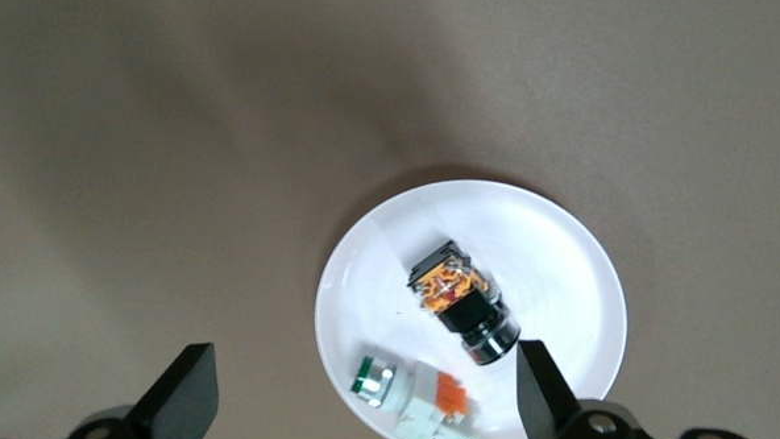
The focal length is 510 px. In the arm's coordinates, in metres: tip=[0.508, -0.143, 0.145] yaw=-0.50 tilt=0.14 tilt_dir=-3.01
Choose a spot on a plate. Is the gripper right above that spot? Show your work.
Plate: pixel (556, 277)
Spot straight below the gripper: (405, 217)
Error right in the image ≈ 0.089 m
Error up in the image ≈ -0.037 m
Image right, in the arm's axes = (cos(yaw), sin(yaw)) = (cos(-0.50), sin(-0.50)) = (0.878, -0.479)
Image up, in the arm's axes = (-sin(yaw), cos(yaw)) = (0.479, 0.878)
Move = error right × image right + error up × image up = 0.089 × (0.878, -0.479) + (-0.037) × (0.479, 0.878) = (0.060, -0.075) m
Target = tip + move = (0.508, -0.143) + (0.060, -0.075) = (0.568, -0.218) m
Distance to move = √(0.060² + (-0.075)²) = 0.096 m
Lined up (within 0.02 m)? 0.096 ≥ 0.02, so no
